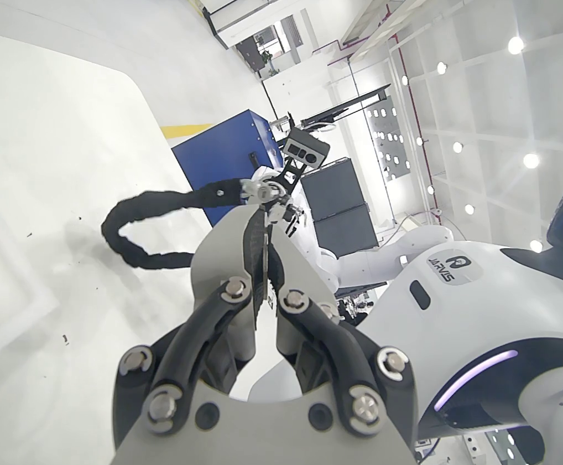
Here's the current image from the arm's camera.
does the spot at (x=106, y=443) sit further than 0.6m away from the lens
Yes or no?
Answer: No
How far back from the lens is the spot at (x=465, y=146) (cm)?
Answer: 535.4cm
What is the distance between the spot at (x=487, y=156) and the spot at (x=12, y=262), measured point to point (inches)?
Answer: 253.0in
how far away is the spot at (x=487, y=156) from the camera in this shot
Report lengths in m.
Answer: 4.944m
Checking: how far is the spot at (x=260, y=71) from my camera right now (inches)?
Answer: 244.6in
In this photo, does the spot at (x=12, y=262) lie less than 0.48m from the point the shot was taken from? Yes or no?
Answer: Yes
